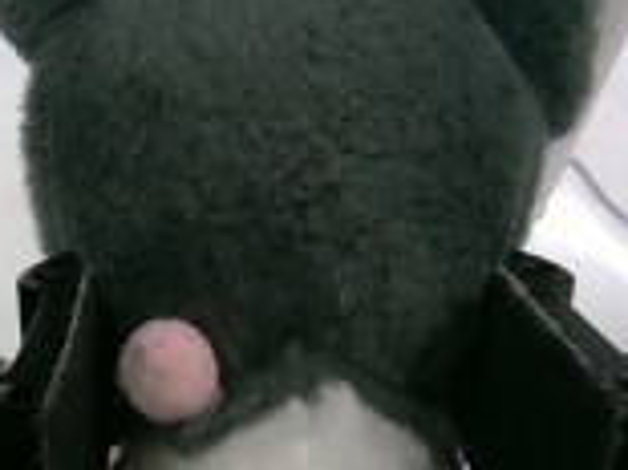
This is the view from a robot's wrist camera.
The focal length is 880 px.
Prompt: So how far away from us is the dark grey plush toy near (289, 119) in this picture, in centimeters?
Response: Approximately 7.8 cm.

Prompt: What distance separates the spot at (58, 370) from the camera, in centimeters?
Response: Its depth is about 7.3 cm.

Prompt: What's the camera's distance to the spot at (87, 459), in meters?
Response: 0.079 m or so.

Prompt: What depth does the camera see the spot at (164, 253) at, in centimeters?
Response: Maybe 8.0 cm.

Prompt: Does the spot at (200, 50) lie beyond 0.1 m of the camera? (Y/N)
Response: N

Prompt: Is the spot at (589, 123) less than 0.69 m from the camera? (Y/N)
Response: Y

